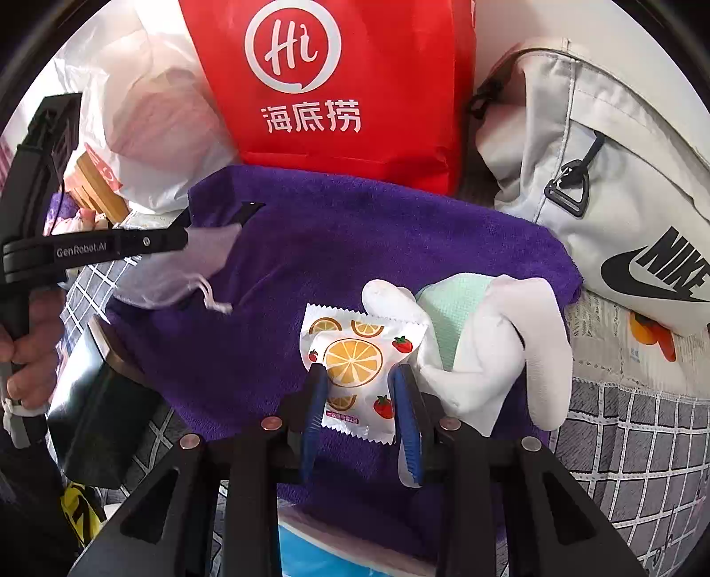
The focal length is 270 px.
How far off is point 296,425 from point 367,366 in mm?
56

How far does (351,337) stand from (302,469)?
0.08 metres

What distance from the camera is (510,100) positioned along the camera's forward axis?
0.15 meters

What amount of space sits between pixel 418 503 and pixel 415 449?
0.08 metres

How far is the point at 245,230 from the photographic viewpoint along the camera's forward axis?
24.0 cm

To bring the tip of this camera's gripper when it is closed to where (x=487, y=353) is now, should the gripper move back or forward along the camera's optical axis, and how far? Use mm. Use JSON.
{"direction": "back", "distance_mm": 35}

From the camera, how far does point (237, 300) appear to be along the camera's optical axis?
197 millimetres

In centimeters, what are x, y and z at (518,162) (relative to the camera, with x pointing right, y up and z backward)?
(11.7, 10.4, -15.8)

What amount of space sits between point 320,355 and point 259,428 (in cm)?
6.5

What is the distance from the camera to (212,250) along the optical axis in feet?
0.69

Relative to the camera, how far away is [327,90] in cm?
15.2

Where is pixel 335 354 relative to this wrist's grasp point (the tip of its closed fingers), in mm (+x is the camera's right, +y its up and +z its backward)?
(-14, 11, -3)

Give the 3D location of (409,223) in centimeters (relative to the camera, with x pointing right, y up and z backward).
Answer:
(3.8, 6.2, -20.4)

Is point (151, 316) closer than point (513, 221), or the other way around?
point (513, 221)

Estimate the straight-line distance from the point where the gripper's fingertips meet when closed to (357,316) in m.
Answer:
0.03

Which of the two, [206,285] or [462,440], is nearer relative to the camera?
[462,440]

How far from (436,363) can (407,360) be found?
14 mm

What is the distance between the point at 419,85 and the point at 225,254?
0.20m

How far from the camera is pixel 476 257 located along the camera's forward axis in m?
0.18

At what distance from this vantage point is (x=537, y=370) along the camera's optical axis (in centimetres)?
8.2

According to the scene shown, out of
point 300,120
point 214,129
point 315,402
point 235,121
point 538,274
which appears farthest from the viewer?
point 214,129

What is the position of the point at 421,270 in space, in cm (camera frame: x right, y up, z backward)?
(4.3, 2.3, -19.1)

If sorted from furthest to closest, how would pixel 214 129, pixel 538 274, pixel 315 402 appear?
pixel 214 129, pixel 538 274, pixel 315 402

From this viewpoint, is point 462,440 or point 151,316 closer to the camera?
point 462,440

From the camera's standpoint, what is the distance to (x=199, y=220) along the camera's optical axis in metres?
0.24

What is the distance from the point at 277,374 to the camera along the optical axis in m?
0.16

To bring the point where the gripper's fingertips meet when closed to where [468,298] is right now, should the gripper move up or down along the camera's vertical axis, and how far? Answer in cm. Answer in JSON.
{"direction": "up", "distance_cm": 3.8}
